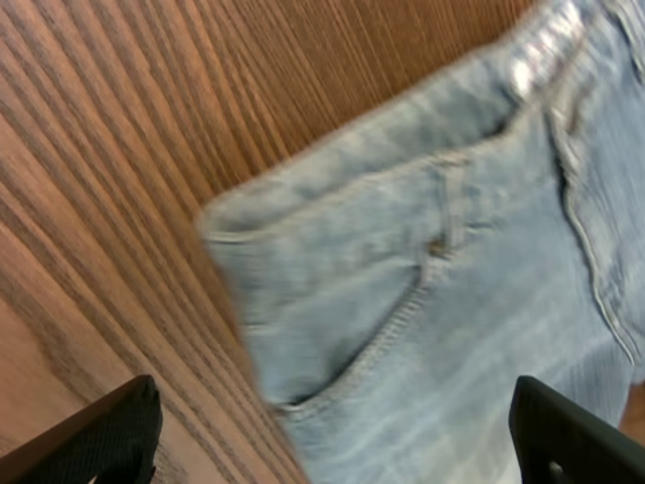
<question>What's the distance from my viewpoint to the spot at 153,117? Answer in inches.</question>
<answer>Approximately 6.0 in.</answer>
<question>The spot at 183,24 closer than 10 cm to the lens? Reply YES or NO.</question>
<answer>NO</answer>
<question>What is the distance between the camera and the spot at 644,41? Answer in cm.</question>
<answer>23.3 cm.</answer>
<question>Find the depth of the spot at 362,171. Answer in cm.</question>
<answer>I'd say 19.2 cm.</answer>
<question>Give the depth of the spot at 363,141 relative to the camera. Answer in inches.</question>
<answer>Maybe 7.4 in.</answer>
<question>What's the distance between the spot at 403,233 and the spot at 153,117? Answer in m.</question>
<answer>Somewhere around 0.121 m.</answer>
